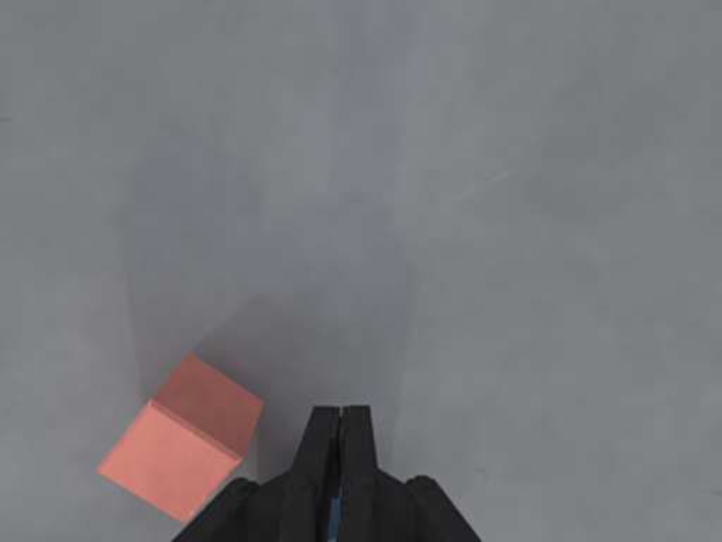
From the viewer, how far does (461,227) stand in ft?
0.546

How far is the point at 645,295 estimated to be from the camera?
173 millimetres

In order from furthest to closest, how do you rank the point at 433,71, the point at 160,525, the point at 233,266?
the point at 160,525
the point at 233,266
the point at 433,71

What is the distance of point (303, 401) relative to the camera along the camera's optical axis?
188 mm

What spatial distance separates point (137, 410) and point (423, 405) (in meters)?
0.120

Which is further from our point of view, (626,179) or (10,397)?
(10,397)

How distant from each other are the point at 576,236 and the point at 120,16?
0.567ft

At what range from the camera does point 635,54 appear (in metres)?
0.149

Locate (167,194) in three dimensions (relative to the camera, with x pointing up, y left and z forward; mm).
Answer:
(28, 70, 164)

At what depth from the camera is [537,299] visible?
17.4 centimetres

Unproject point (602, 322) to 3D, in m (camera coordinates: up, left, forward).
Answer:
(-0.020, -0.094, 0.177)

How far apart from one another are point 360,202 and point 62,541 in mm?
209

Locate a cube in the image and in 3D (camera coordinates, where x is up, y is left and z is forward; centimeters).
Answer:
[185,439], at (-5.6, 5.8, 15.1)

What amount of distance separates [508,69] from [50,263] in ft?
0.589

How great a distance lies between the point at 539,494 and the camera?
0.201 meters

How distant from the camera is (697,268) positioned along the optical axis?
17.0 cm

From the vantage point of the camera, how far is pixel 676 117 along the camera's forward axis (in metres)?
0.155

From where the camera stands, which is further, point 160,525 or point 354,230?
point 160,525
